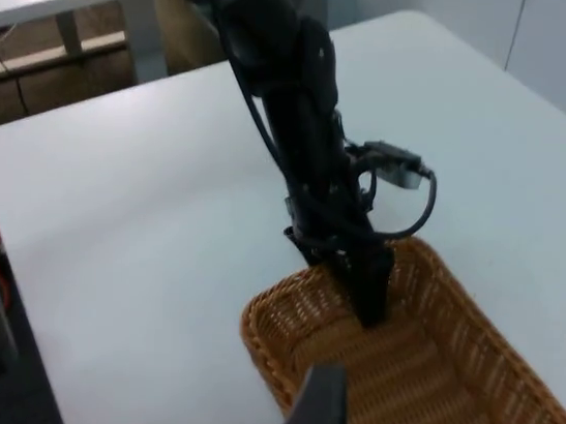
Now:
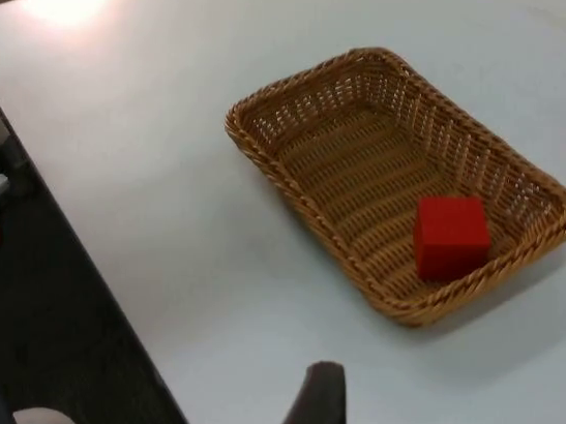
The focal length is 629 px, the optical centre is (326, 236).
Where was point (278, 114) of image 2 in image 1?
[299, 305]
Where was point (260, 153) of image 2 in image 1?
[274, 374]
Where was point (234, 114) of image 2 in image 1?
[250, 314]
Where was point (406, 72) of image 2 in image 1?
[441, 273]
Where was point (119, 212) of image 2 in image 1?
[117, 412]
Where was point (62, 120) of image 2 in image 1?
[70, 280]
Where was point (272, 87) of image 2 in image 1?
[296, 277]
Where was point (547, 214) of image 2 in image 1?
out of view
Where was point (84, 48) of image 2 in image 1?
[103, 185]
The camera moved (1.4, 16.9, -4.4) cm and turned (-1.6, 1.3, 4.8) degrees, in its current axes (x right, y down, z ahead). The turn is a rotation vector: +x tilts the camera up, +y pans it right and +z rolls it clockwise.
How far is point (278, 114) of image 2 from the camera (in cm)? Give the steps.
Match in image 1: (299, 305)
Lens distortion: small
With the camera's turn undone = (299, 305) rotated by (1.6, -1.3, -4.8) degrees = (290, 290)
Disparity in y = 290 - 114 = 176 px
Pixels from centre = 290 - 236 = 54 px
Depth = (focal length · move down - pixels from centre · move ahead) / disparity = (629 · 16.9 - 54 · (-4.4)) / 176 = (10630.1 - (-237.6)) / 176 = 10867.7 / 176 = 61.7 cm
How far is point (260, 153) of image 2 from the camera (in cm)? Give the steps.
Match in image 1: (274, 374)
Lens distortion: small
With the camera's turn undone = (274, 374) rotated by (1.6, -1.3, -4.8) degrees = (271, 360)
Disparity in y = 360 - 153 = 207 px
Pixels from centre = 360 - 236 = 124 px
Depth = (focal length · move down - pixels from centre · move ahead) / disparity = (629 · 16.9 - 124 · (-4.4)) / 207 = (10630.1 - (-545.6)) / 207 = 11175.7 / 207 = 54.0 cm
